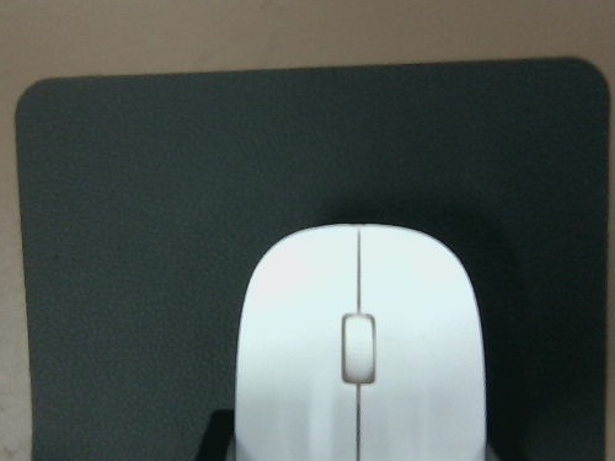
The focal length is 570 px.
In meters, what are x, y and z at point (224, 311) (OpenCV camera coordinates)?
(-0.024, 0.023, 0.164)

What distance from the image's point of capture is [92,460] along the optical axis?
0.559 ft

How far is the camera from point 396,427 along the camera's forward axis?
0.135m

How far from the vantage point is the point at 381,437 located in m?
0.135

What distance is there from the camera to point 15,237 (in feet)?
0.551

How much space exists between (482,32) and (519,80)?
0.053 feet

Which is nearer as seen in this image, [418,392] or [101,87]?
[418,392]

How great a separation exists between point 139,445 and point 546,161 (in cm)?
14.2

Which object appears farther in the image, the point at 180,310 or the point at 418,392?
the point at 180,310

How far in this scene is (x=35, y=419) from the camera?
0.171 m

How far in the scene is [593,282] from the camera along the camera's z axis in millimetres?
156

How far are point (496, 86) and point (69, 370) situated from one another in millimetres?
146

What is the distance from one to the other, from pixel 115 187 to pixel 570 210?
0.127 m

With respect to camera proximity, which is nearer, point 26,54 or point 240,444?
point 240,444

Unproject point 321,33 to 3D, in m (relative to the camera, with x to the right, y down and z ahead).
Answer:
(0.004, -0.054, 0.157)

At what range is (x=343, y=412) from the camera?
13.5 cm

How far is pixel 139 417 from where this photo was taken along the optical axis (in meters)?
0.168

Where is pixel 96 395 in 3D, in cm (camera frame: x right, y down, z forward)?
(-6.2, 4.9, 16.9)

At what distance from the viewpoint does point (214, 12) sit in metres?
0.159

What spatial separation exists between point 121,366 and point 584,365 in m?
0.132

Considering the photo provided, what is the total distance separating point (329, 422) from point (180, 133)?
0.288ft
